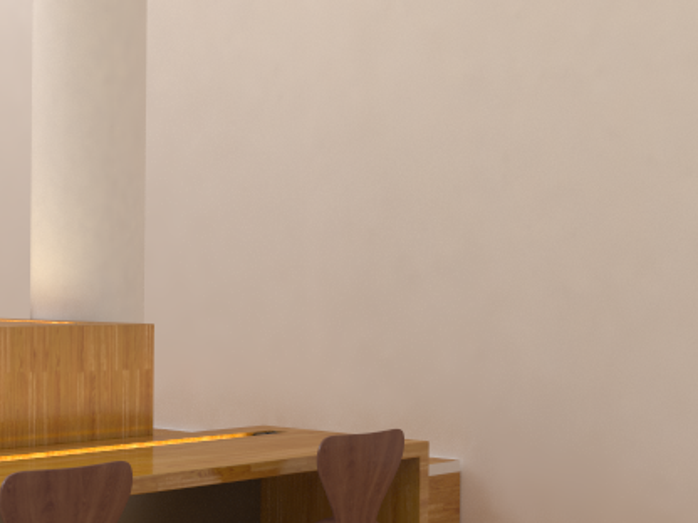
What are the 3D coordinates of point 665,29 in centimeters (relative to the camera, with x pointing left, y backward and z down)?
(-123, -582, -90)

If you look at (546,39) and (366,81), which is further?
(366,81)

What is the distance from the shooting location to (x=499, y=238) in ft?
20.7

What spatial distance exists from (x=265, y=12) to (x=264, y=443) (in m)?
2.98

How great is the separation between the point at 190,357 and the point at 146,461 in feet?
10.5

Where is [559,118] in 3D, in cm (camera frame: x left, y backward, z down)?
(-86, -612, -59)

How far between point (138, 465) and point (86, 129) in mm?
1679

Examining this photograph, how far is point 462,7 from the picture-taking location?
6.45 meters

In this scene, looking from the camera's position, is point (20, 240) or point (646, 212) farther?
point (20, 240)

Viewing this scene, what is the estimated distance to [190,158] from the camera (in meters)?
7.52

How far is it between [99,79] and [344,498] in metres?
2.02

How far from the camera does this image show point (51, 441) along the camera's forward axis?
186 inches

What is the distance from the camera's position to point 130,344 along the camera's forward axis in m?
4.98

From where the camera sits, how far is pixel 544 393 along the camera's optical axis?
6134 mm

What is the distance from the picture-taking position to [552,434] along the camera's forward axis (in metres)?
6.10

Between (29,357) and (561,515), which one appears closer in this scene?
(29,357)

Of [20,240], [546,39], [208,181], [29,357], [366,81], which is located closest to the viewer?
[29,357]

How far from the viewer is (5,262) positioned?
27.8 feet

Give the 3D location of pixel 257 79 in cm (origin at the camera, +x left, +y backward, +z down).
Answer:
(44, -723, -88)

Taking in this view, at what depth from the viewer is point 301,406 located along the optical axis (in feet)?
23.0

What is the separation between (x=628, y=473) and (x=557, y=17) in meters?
1.87

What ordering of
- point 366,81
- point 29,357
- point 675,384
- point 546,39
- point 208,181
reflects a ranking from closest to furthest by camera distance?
point 29,357 < point 675,384 < point 546,39 < point 366,81 < point 208,181

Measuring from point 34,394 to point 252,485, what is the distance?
101cm
